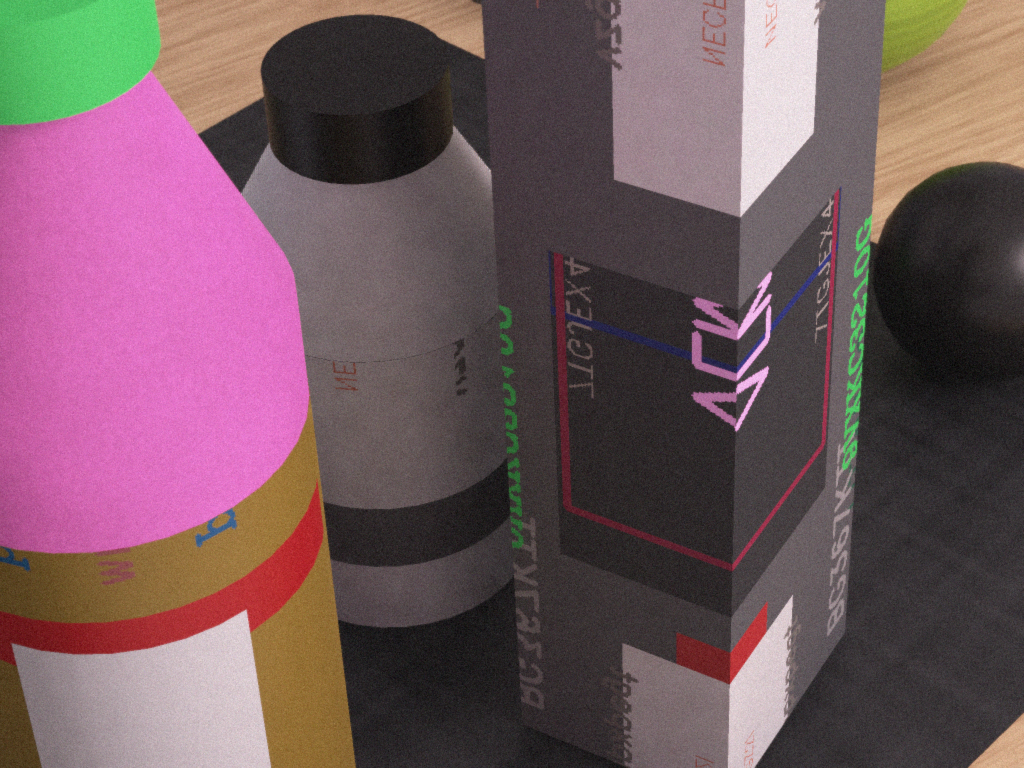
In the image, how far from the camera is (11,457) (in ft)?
0.961

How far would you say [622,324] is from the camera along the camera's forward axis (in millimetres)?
344

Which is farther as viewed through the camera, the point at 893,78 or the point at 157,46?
the point at 893,78

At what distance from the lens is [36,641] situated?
31.3 cm

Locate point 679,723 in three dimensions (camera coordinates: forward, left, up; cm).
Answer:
(38.9, -2.7, -5.4)

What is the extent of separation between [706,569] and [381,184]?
80 mm

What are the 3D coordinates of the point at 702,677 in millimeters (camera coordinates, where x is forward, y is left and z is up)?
(380, -30, -46)

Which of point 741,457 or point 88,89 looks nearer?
point 88,89

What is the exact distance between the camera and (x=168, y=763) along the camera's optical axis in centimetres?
32.8

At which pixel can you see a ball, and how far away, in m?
(957,272), 0.450 m

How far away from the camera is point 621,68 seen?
0.316m

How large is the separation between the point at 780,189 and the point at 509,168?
0.038 m

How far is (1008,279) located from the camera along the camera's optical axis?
44.9 cm

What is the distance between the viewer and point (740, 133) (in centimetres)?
31.2

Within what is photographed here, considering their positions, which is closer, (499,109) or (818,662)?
(499,109)

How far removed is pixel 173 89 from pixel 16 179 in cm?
29.6

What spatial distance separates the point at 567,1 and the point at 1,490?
95mm

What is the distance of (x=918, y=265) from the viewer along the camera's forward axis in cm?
45.5
